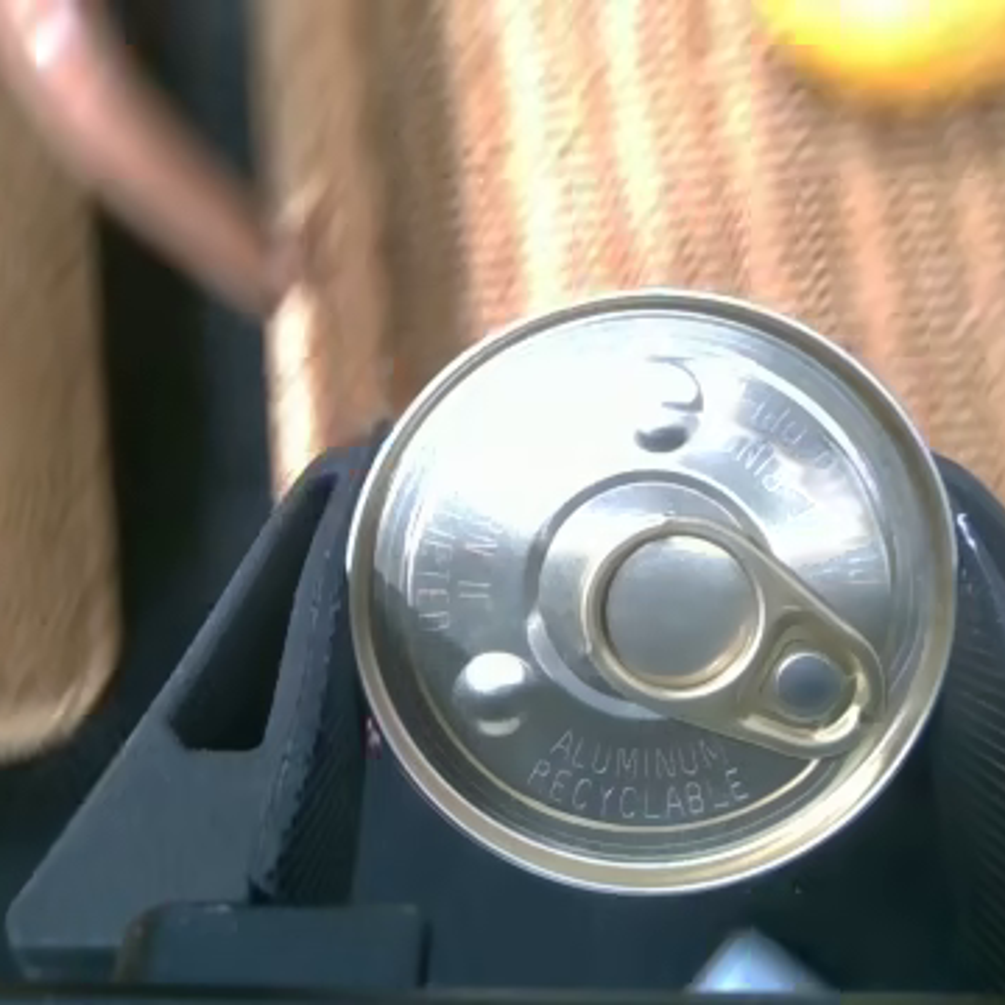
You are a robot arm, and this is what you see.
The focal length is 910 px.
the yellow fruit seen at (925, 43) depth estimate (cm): 20.5
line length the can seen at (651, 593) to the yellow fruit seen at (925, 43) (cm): 17.1
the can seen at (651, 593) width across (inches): 2.7
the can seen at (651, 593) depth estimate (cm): 10.1
